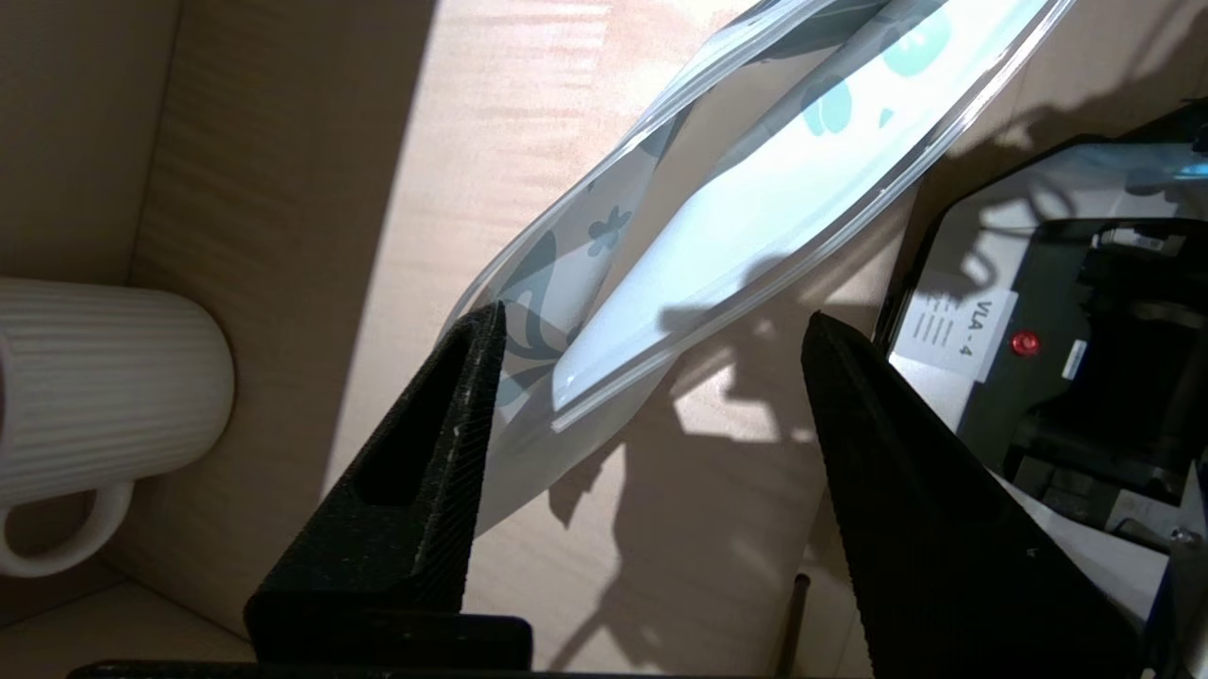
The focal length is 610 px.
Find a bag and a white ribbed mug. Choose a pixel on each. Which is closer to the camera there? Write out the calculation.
Bag: at (755, 190), depth ≈ 13.0 cm
White ribbed mug: at (95, 377), depth ≈ 24.0 cm
Compare the depths: 13.0 < 24.0
Answer: bag
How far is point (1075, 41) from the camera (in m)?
0.829
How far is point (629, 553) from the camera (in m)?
0.248
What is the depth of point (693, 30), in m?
0.234
